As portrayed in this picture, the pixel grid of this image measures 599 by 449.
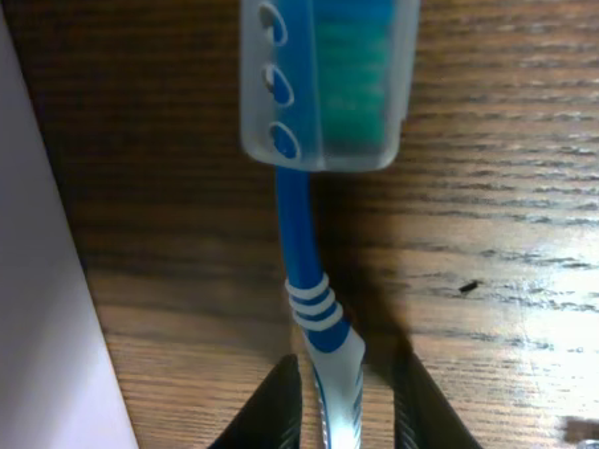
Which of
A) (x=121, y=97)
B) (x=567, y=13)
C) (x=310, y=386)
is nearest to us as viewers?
(x=567, y=13)

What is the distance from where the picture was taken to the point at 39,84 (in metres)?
0.09

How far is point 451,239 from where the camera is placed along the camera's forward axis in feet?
0.27

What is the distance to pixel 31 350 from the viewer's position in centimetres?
9.3

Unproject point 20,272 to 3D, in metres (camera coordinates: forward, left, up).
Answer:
(0.089, 0.055, -0.009)

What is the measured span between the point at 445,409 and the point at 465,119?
0.158 feet

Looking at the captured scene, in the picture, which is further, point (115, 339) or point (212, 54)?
point (115, 339)

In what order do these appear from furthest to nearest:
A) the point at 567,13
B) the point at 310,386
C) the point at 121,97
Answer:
the point at 310,386 → the point at 121,97 → the point at 567,13

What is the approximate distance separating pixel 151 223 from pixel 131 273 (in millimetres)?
15

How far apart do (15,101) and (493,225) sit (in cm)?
9.4

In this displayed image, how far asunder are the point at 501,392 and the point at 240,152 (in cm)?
7.8

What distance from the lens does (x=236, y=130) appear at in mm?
82

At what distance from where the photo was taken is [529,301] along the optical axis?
8.3 centimetres

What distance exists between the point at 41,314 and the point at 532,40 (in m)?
0.11

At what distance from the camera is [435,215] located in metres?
0.08

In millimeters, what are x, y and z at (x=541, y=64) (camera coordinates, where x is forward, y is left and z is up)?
(65, -39, 26)

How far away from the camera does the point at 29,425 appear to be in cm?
9.3

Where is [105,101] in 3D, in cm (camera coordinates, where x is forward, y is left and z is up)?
(8.6, 3.7, 2.4)

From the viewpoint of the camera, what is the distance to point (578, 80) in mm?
65

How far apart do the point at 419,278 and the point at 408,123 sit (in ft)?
0.10

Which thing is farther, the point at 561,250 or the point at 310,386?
the point at 310,386

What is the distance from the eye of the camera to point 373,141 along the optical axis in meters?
0.07
